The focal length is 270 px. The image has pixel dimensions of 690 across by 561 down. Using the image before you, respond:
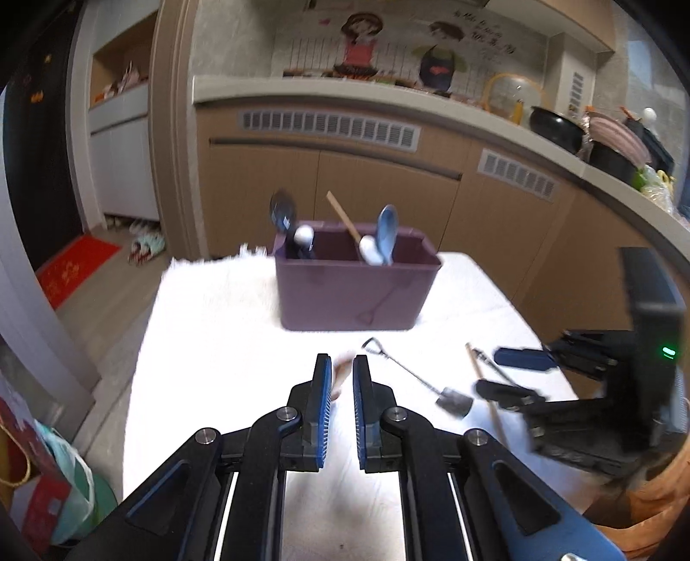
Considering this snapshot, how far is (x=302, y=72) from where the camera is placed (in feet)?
3.30

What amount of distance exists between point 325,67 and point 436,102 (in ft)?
2.69

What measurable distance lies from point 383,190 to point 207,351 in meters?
0.70

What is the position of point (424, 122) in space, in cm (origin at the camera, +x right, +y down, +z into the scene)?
(23.3, -49.0, 62.0)

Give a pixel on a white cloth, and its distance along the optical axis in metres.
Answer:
(216, 345), 0.290 metres

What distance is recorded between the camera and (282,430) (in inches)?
2.83

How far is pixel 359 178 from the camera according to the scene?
781 millimetres

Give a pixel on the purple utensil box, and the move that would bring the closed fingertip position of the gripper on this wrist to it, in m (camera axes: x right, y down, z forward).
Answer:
(358, 294), offset (0.017, -0.034, 0.166)

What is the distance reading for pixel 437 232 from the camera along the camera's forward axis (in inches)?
32.56

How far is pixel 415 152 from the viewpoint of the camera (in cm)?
68.7

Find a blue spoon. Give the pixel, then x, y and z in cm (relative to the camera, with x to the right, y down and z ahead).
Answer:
(386, 233), at (5.4, -7.5, 32.6)

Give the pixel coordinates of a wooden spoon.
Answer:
(342, 374)

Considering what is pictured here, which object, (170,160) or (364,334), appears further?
(170,160)

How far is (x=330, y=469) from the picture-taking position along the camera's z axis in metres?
0.20

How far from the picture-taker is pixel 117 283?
102.5 cm

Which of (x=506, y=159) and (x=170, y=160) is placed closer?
(x=506, y=159)

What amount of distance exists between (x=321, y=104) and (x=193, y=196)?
0.62m

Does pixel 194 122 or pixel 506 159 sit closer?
pixel 506 159

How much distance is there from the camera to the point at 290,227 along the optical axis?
11.61 inches

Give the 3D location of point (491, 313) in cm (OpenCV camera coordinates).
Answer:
(25.2, 3.3, 40.2)

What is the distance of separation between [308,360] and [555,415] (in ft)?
0.82
